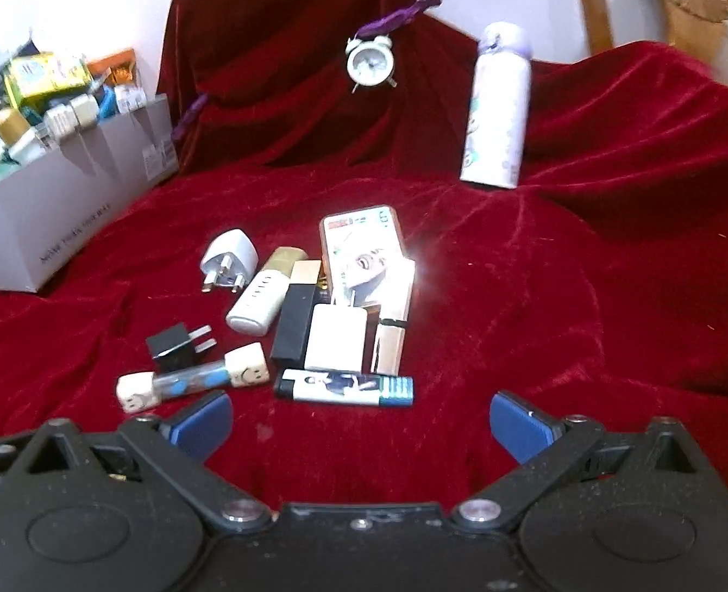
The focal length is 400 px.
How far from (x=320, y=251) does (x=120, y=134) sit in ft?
0.98

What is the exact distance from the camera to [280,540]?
0.05m

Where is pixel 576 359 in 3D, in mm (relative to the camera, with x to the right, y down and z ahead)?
(126, 38, 219)

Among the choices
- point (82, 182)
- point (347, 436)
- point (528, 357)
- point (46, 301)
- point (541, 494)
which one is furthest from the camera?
point (82, 182)

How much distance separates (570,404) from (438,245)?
17.7cm

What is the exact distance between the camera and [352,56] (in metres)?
0.39

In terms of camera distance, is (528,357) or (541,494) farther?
(528,357)

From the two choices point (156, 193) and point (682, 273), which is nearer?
point (682, 273)

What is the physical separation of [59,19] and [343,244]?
2.001ft

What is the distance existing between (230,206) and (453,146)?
25.4 cm

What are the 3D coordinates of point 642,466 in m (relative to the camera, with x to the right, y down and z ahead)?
(0.055, 0.034, 0.062)

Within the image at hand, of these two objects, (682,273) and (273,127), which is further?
(273,127)

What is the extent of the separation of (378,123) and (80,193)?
13.38 inches

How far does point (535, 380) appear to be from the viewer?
0.21m

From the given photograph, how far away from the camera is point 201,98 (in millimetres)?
448

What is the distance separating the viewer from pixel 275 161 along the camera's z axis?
47.4cm

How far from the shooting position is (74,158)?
32.6 cm

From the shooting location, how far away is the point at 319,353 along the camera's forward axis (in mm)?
237

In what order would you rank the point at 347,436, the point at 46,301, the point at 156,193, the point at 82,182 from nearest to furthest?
the point at 347,436 → the point at 46,301 → the point at 82,182 → the point at 156,193

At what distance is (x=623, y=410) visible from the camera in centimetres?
18.1

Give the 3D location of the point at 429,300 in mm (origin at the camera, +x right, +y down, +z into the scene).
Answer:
(46, 3, 285)

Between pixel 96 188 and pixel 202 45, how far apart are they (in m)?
0.21

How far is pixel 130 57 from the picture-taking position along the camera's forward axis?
17.12 inches
